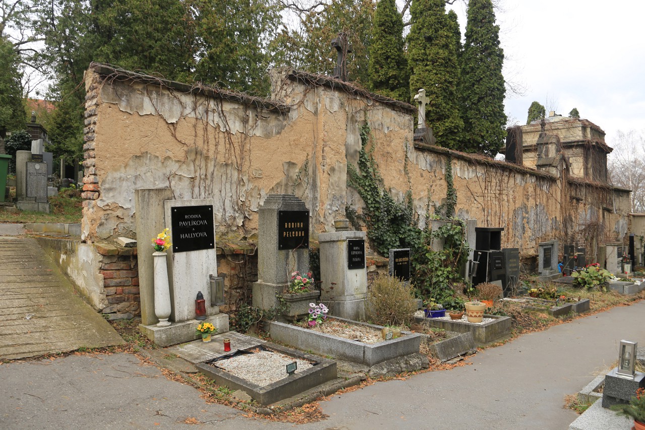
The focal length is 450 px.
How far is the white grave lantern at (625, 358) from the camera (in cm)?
387.7
